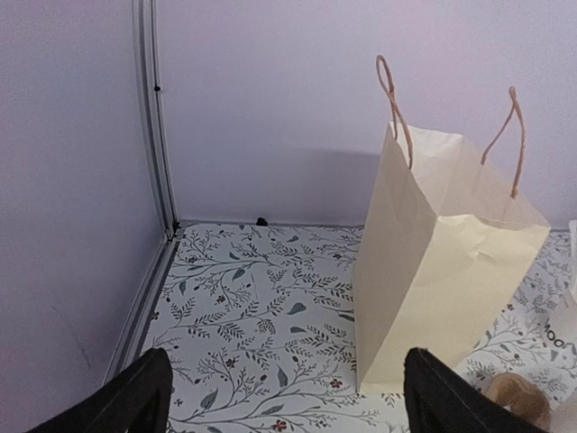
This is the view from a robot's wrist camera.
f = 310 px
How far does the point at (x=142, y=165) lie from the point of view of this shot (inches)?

Roughly 20.4in.

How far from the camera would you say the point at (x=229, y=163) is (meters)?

Close to 0.573m.

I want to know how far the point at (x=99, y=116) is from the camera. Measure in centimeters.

I'd say 35.3cm.

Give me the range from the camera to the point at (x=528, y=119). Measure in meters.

About 0.508m.

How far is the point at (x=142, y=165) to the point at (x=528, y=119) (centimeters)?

80.3cm or so.

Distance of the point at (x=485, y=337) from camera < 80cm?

yep

